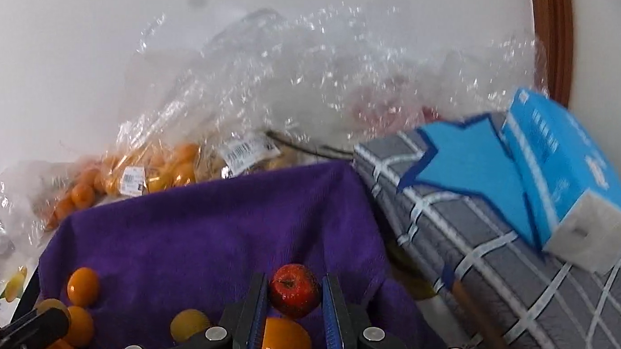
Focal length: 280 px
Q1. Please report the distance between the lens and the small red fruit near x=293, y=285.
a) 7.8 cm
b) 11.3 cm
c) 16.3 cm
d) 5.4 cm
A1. b)

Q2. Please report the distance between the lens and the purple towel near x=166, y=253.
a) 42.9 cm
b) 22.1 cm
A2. b)

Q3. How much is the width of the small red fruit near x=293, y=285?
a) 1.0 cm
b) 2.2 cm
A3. b)

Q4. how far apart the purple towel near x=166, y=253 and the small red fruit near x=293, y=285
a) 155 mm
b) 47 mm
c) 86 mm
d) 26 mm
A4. a)

